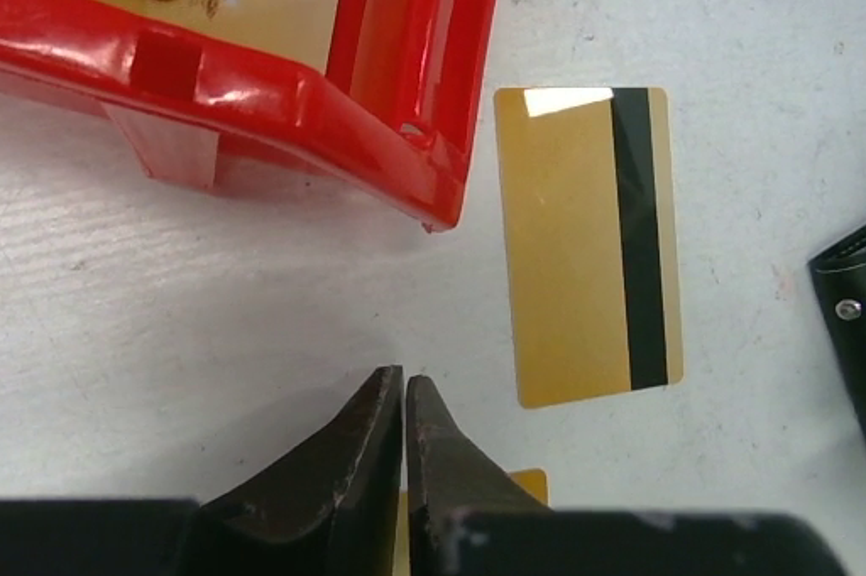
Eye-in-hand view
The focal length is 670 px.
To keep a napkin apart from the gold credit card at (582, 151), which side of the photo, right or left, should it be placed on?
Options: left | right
left
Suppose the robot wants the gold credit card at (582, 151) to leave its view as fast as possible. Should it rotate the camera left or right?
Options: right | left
left
